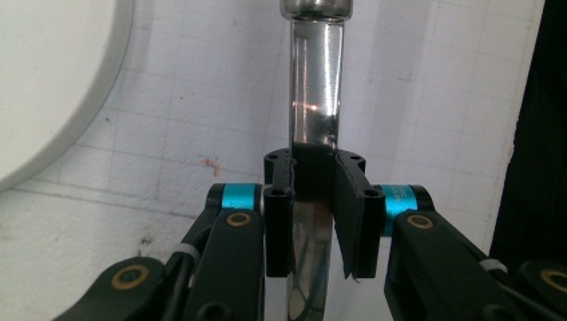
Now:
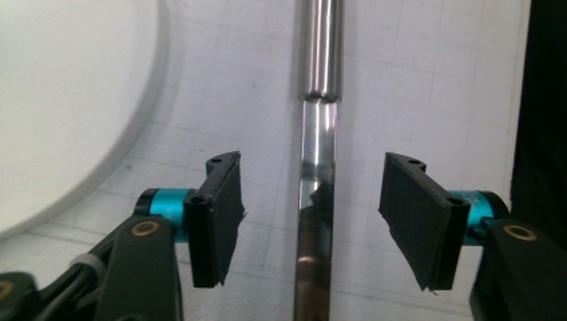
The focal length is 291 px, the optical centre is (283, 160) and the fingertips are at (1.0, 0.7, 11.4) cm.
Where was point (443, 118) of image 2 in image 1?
[447, 54]
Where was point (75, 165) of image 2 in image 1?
[49, 119]
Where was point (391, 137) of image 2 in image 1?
[387, 77]
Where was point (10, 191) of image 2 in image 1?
out of view
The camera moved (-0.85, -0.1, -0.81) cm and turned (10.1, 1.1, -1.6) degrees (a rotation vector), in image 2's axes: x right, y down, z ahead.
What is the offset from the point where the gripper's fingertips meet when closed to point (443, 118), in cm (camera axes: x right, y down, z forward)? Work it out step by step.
In image 1: (447, 54)
Lens distortion: small
With the camera's turn undone = (447, 54) rotated by (-10.1, -1.1, 1.6) degrees = (435, 114)
Shift in x = 435 − 443 = -8 px, too small to triangulate
Estimated depth ≈ 15.7 cm
Right of the camera = (x − centre x) × depth / focal length = (443 − 283) × 15.7 / 291 = 8.6 cm
Down from the camera = (y − centre y) × depth / focal length = (118 − 160) × 15.7 / 291 = -2.3 cm
From the fingertips = (right, down, depth) − fingertips = (8.6, -2.3, 15.7) − (1.0, 0.7, 11.4) = (7.6, -3.0, 4.3) cm
Between the fingers? no
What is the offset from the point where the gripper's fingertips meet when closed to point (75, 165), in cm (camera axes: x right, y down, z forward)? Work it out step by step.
In image 1: (49, 119)
Lens distortion: small
With the camera's turn undone = (49, 119) rotated by (-10.1, -1.1, 1.6) degrees = (43, 164)
Shift in x = 43 − 75 = -32 px
Pixels from centre = 43 − 283 = -240 px
Depth = (focal length × move right − pixels from centre × move ahead) / shift = (291 × (-0.85) − (-240) × (-0.81)) / (-32) = (-247.35 − 194.4) / (-32) = -441.75 / (-32) = 13.8 cm
Right of the camera = (x − centre x) × depth / focal length = (75 − 283) × 13.8 / 291 = -9.9 cm
Down from the camera = (y − centre y) × depth / focal length = (165 − 160) × 13.8 / 291 = 0.2 cm
From the fingertips = (right, down, depth) − fingertips = (-9.9, 0.2, 13.8) − (1.0, 0.7, 11.4) = (-10.9, -0.5, 2.4) cm
Between the fingers? no
